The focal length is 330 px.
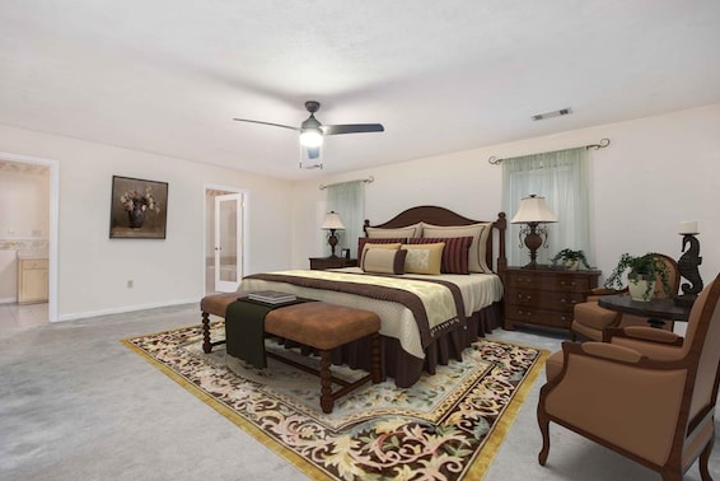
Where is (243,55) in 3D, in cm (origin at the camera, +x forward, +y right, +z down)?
(230, -83, -131)

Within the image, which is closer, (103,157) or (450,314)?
(450,314)

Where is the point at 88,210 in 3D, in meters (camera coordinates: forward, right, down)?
(4.36, -3.72, -0.41)

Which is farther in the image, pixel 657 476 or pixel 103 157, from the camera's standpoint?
pixel 103 157

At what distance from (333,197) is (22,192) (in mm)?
5581

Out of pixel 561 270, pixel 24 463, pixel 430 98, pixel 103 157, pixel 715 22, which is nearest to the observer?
pixel 24 463

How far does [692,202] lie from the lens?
335 centimetres

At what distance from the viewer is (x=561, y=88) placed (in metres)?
2.91

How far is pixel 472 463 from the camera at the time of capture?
160cm

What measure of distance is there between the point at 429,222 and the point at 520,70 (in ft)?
8.53

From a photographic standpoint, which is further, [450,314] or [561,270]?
[561,270]

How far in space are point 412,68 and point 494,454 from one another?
8.33 ft

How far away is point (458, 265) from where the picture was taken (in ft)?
13.4

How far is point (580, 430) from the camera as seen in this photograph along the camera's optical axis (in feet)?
4.86

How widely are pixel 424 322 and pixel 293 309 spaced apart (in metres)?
0.97

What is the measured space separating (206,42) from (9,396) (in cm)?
275

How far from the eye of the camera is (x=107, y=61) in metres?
2.36

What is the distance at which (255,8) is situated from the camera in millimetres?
1843

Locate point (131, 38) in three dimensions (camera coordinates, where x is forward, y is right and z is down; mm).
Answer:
(2097, -1500, -1322)

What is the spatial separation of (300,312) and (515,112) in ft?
9.60

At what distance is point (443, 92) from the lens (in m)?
2.95

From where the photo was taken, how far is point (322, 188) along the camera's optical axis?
6.55m

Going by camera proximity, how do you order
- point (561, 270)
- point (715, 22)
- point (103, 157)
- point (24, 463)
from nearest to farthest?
point (24, 463) < point (715, 22) < point (561, 270) < point (103, 157)
